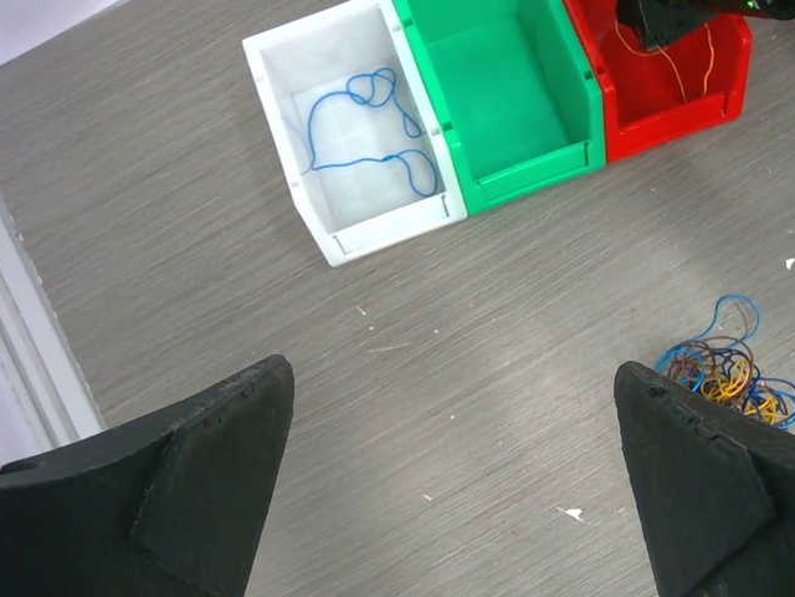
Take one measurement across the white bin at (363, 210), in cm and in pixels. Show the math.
True span ~ 11.8 cm
Opposite edges: (280, 156), (428, 102)
Apparent span = sqrt((428 - 280)**2 + (156 - 102)**2) = 158 px
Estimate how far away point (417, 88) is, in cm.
40.3
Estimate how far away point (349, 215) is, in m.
0.47
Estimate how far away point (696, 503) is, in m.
0.10
